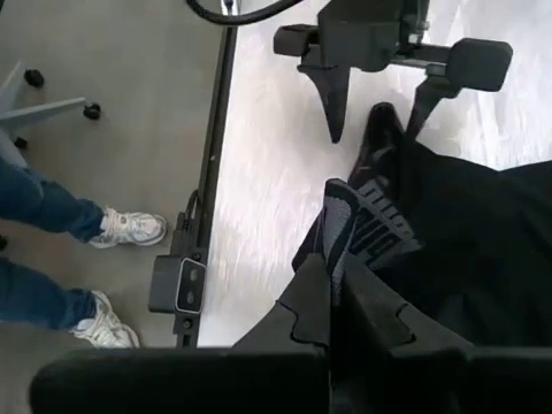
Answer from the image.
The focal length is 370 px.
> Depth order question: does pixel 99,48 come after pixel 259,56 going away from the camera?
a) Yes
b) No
a
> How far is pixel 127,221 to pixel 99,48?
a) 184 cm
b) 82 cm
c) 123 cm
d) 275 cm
b
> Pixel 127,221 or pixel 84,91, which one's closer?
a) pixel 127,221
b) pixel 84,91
a
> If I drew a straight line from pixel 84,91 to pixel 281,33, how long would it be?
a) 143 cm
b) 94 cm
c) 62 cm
a
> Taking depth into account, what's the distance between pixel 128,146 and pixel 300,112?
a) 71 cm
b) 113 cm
b
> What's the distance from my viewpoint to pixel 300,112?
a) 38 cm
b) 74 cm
a
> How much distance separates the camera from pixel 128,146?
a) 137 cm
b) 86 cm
a
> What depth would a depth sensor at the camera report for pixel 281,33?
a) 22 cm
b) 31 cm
b
